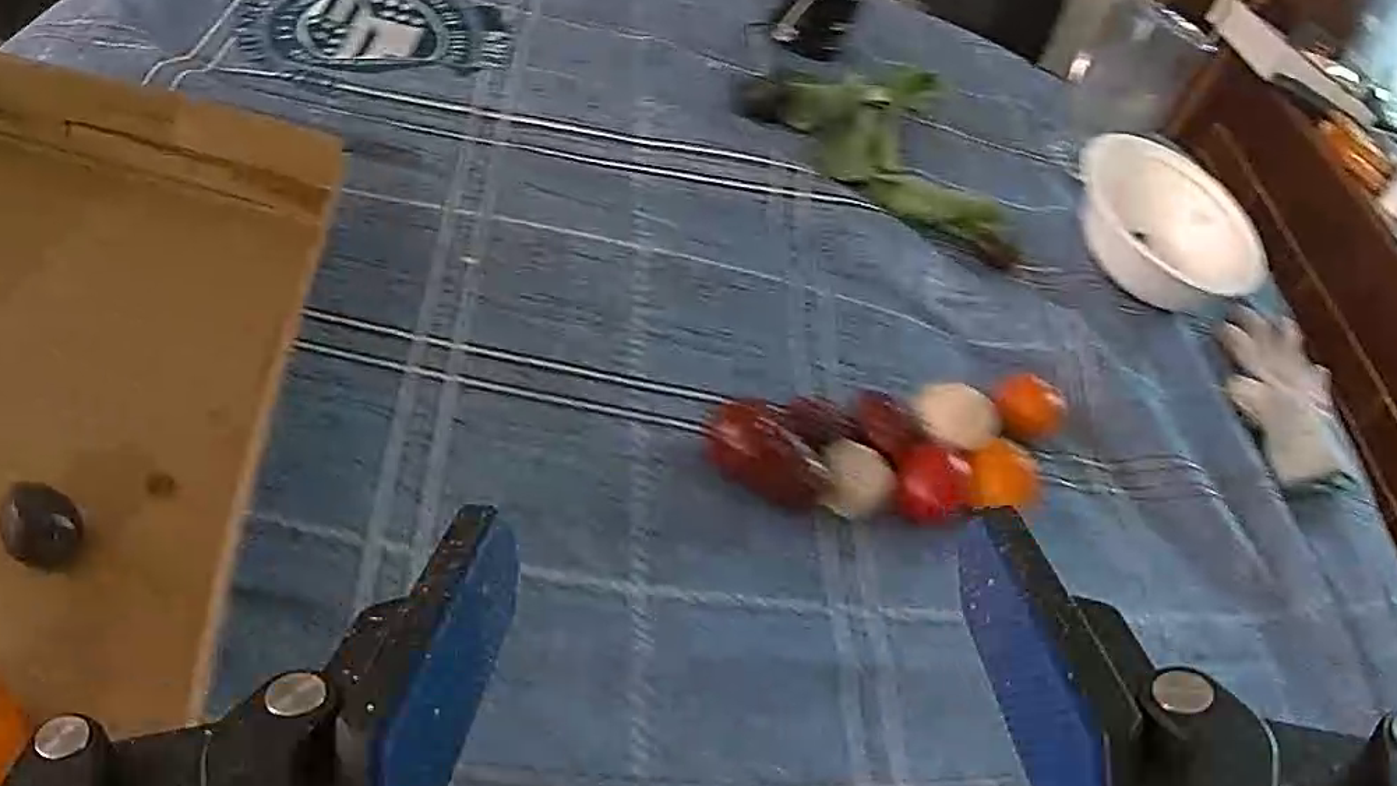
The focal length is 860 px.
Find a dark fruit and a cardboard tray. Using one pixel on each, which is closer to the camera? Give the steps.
Dark fruit: pixel (747, 441), depth ≈ 29.4 cm
Cardboard tray: pixel (73, 271), depth ≈ 23.8 cm
Depths: 23.8 < 29.4
Closer to the camera: cardboard tray
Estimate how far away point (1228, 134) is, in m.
1.10
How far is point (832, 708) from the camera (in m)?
0.25
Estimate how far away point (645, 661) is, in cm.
24.3
